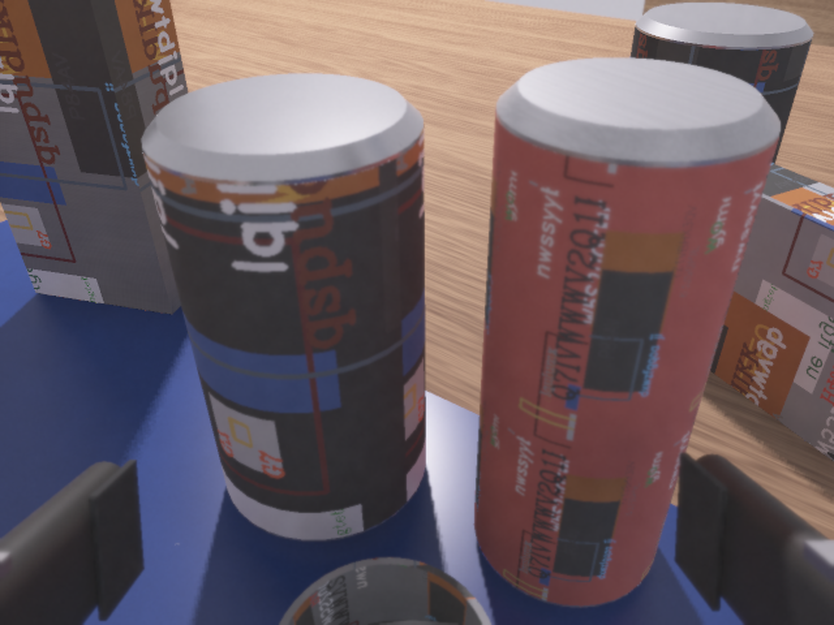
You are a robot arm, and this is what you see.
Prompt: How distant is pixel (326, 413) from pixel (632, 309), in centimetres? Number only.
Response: 8.2

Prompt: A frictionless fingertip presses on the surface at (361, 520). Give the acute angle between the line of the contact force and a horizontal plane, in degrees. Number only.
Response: 0

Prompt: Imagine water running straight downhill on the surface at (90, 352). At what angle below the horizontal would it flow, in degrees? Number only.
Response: 0

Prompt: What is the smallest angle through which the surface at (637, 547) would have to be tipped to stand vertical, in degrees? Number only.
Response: 0

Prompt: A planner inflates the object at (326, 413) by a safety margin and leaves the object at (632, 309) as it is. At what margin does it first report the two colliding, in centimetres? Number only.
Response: 1.9

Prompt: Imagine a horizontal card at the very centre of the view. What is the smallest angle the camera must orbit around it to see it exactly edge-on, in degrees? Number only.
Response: 35

